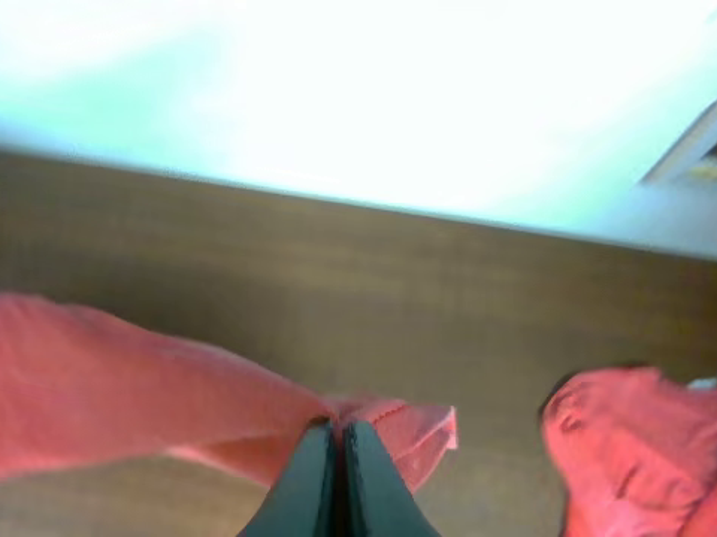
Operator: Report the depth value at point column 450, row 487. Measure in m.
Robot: Point column 450, row 487 sits about 0.536 meters away.
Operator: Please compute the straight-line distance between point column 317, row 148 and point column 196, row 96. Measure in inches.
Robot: 6.3 inches or so.
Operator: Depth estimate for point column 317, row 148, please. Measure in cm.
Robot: 62.6 centimeters from the camera.
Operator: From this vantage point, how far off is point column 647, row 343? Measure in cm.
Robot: Point column 647, row 343 sits about 64.4 centimeters away.
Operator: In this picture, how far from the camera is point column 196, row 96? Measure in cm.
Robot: About 57.1 centimeters from the camera.
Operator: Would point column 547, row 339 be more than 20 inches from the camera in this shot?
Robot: yes
